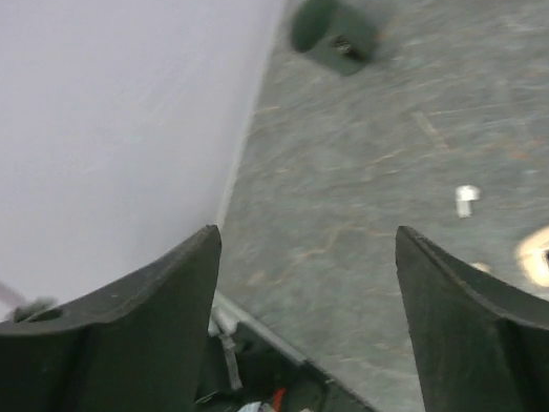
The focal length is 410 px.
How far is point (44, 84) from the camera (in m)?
0.592
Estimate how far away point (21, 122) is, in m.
0.582
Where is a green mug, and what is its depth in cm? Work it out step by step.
Pixel: (332, 33)
Opposite edges: (313, 60), (354, 9)
Apparent span = √((354 − 313)² + (60 − 9)²) = 65 px
Real span ≈ 8.2 cm
Distance = focal length × real span ÷ apparent span = 410 × 8.2 ÷ 65 = 51.7 cm
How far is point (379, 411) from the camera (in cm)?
43.5
